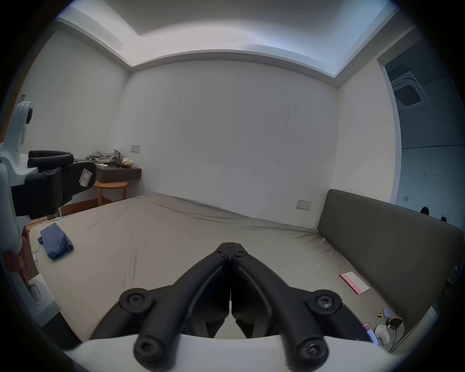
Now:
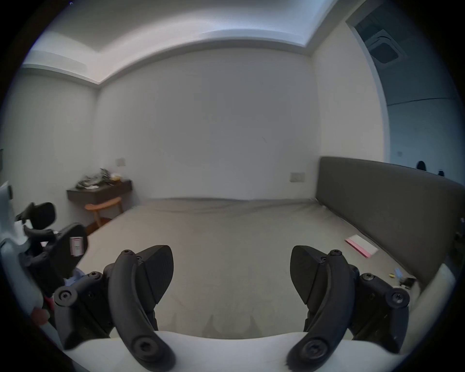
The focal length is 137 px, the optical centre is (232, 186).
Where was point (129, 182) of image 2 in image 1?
[139, 170]
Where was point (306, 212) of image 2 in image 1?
[305, 241]
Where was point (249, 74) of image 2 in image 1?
[278, 96]
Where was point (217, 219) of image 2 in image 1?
[217, 228]
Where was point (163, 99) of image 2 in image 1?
[192, 100]
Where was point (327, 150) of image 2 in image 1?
[337, 184]
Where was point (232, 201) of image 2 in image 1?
[235, 214]
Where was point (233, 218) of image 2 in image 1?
[233, 231]
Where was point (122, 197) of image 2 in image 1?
[129, 182]
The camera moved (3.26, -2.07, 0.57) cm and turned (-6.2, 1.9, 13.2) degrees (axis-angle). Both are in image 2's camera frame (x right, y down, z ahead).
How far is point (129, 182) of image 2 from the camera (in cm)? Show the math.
In image 1: (139, 170)
Lens distortion: too large to triangulate
Depth ~ 143.0 cm
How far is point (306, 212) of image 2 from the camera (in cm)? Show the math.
In image 1: (305, 241)
Lens distortion: too large to triangulate
Depth ~ 108.6 cm
